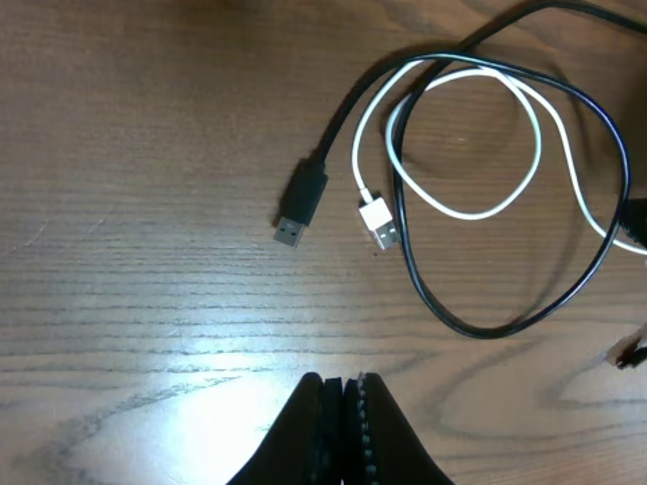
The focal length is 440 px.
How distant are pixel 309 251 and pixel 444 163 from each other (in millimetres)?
90

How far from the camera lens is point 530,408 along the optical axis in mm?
298

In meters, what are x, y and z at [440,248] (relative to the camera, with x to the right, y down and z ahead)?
(0.068, 0.004, 0.252)

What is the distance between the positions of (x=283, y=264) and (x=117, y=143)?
0.313ft

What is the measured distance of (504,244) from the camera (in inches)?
10.39

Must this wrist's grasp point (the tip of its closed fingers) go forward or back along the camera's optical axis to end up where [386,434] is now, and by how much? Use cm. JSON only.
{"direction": "back", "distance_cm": 2.9}

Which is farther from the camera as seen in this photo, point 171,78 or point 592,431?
point 592,431

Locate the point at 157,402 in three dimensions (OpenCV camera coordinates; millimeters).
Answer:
(-85, 82, 227)

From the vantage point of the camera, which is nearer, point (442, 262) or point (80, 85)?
point (80, 85)

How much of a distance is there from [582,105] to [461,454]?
9.37 inches

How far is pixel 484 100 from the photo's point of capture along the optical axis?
24.1cm

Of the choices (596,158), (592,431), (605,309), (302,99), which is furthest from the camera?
(592,431)

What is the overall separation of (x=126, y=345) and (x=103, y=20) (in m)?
0.15

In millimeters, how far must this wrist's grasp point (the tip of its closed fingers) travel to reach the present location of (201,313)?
144

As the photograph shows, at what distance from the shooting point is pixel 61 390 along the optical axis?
0.21 meters

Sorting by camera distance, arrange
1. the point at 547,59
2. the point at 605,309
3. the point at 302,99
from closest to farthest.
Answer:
the point at 302,99 < the point at 547,59 < the point at 605,309

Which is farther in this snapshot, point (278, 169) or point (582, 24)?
point (582, 24)

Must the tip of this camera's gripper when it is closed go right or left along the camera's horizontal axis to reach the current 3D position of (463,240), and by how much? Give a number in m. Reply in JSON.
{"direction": "right", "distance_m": 0.079}

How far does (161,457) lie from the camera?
233mm

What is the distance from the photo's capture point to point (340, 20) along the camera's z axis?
21.2 centimetres

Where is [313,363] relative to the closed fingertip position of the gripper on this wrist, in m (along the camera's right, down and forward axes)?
(-0.009, 0.034, 0.151)

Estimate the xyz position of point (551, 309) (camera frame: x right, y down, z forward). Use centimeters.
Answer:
(15.0, 4.4, 27.9)

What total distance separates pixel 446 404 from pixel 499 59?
0.21 meters

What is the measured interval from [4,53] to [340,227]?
162 mm

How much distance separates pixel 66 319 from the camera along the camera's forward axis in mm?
208

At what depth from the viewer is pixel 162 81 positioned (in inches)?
7.79

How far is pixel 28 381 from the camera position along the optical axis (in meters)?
0.21
